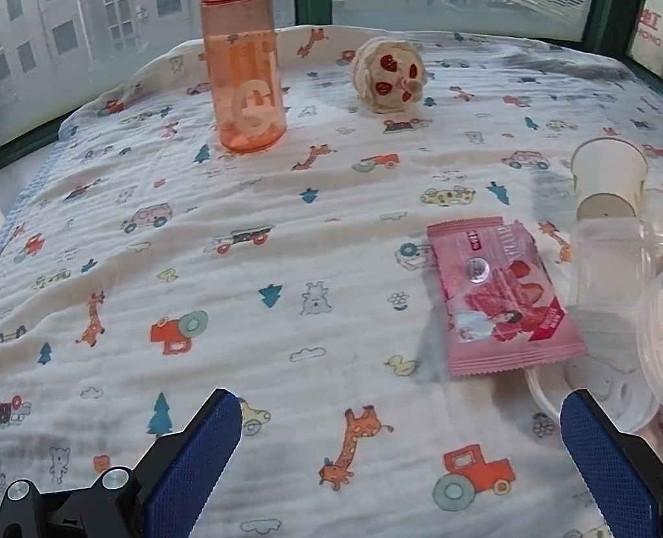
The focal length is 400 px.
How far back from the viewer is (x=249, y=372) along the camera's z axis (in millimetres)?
237

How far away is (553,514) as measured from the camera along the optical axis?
157 mm

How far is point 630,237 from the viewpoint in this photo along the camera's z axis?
0.621 ft

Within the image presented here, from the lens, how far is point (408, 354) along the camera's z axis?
0.236m

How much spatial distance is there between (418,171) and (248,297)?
19.3cm

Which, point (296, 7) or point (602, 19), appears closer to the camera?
point (296, 7)

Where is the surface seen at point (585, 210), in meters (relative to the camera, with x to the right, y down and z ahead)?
(0.203, -0.049, 0.275)

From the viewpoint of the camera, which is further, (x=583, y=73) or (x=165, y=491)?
(x=583, y=73)

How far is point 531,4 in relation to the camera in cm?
58.6

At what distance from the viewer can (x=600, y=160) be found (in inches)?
11.04

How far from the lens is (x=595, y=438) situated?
0.257 feet

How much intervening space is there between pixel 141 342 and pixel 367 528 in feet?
0.624

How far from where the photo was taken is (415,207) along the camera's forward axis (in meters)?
0.324

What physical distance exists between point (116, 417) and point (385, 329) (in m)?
0.187

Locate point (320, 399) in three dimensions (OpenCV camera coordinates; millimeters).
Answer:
(-8, 74, 222)

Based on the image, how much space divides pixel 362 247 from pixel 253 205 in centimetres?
10.7

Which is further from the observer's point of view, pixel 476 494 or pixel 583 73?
pixel 583 73

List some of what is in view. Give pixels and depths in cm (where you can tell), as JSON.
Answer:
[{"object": "pink snack wrapper", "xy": [498, 296], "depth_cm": 23.4}, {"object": "round plush toy", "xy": [390, 76], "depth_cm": 39.3}, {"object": "orange water bottle", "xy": [241, 50]}]
